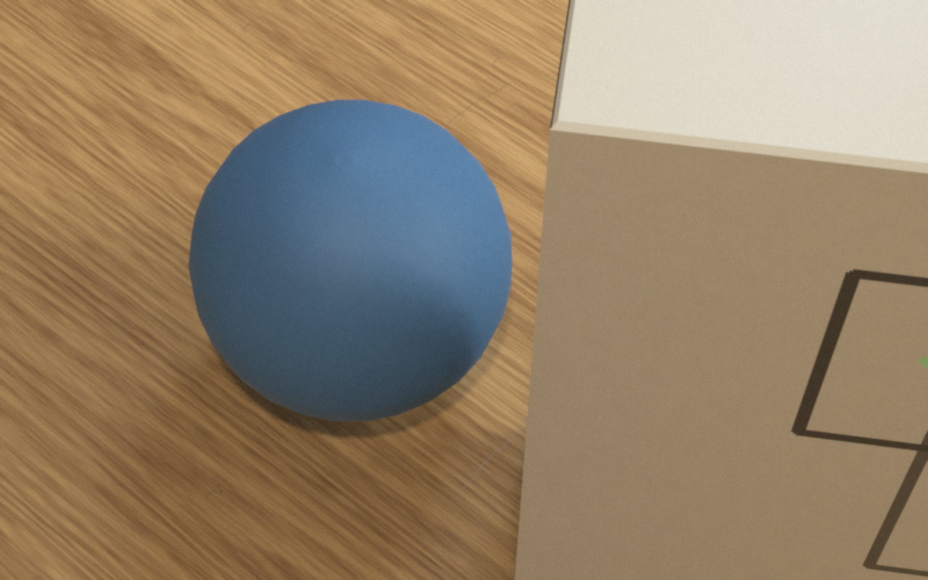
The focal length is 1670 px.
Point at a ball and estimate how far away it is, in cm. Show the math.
Location: (350, 260)
Edge pixels: (188, 261), (511, 261)
Span in pixels = 511 − 188 = 323 px
Physical span ≈ 6.5 cm
Distance from the camera = focal length × physical span / span in pixels = 1670 × 6.5 / 323 = 33.6 cm
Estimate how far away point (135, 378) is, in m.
0.370
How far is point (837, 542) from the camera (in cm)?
26.1
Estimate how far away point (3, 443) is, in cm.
36.0
